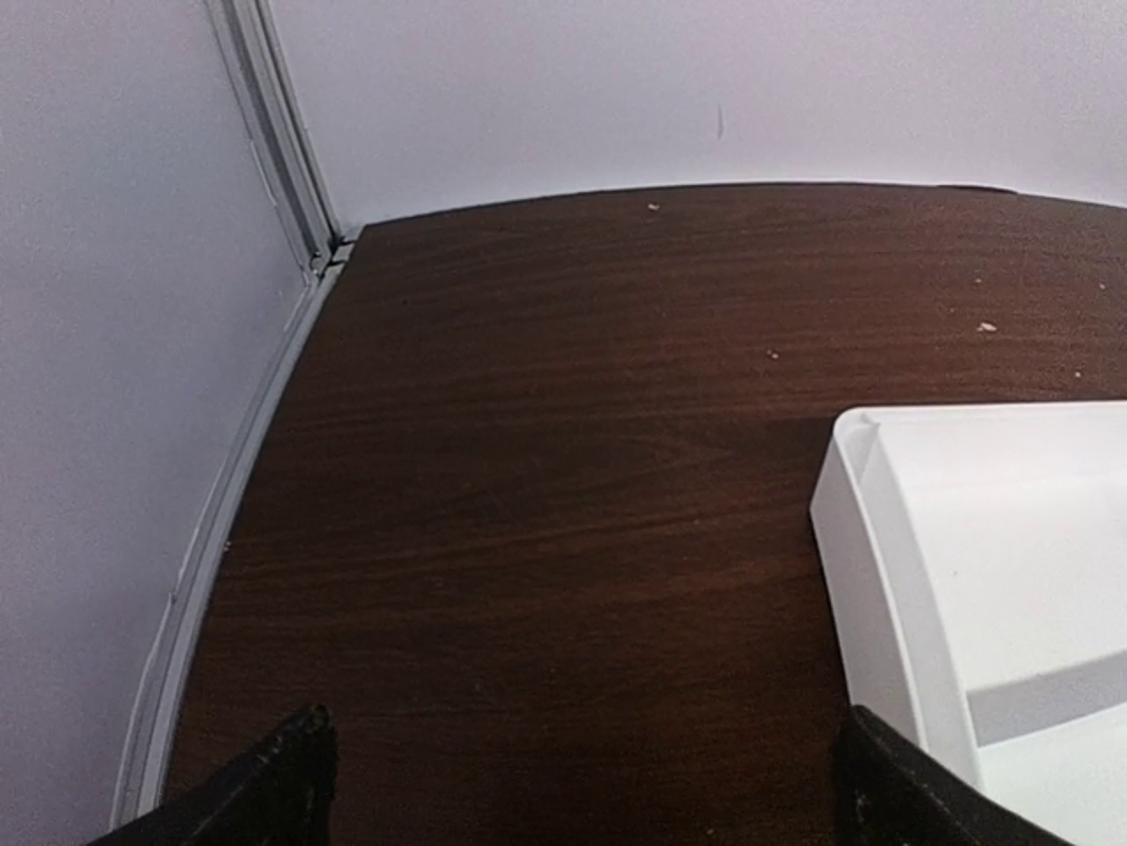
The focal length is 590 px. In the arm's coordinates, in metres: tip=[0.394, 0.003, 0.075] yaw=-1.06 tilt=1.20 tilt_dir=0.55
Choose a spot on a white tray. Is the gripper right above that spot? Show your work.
White tray: at (972, 520)
Going straight down, the gripper lands at: (610, 803)
Error right in the image: about 0.132 m
Error up in the image: about 0.078 m
Image right, in the arm's axes = (cos(yaw), sin(yaw)) = (cos(-1.06), sin(-1.06)) = (0.489, -0.872)
Image up, in the arm's axes = (-sin(yaw), cos(yaw)) = (0.872, 0.489)
Move = error right * image right + error up * image up = 0.132 * (0.489, -0.872) + 0.078 * (0.872, 0.489) = (0.133, -0.077) m
New position = tip + move = (0.394, 0.003) + (0.133, -0.077) = (0.527, -0.074) m
Distance to move = sqrt(0.133^2 + (-0.077)^2) = 0.154 m
Lined up (within 0.02 m)? 0.154 >= 0.02, so no
